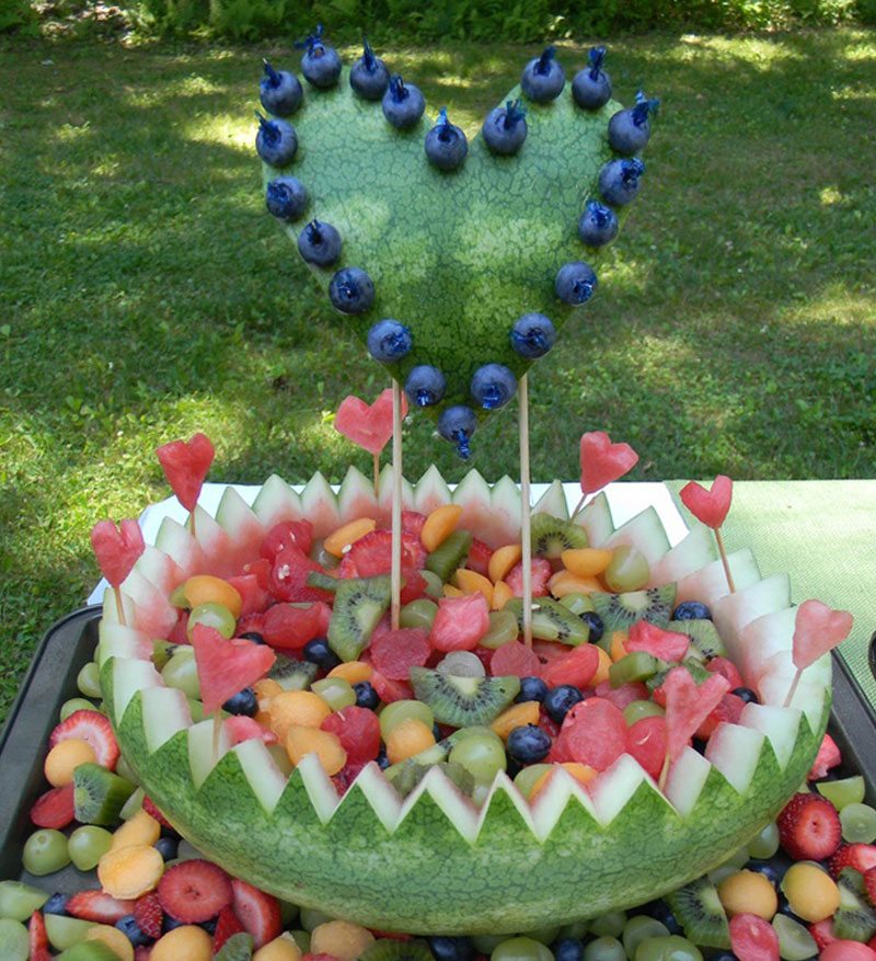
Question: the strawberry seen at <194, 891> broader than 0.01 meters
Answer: Yes.

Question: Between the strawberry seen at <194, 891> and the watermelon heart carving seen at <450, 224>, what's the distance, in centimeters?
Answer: 30.6 centimeters or so.

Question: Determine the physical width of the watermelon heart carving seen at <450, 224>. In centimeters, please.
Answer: I'd estimate 13.7 centimeters.

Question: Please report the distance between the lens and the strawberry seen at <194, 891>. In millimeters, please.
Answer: Roughly 724 millimeters from the viewpoint.

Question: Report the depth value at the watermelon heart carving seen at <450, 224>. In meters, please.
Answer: Its depth is about 0.674 meters.

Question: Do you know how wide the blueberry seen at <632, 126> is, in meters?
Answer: About 0.017 meters across.

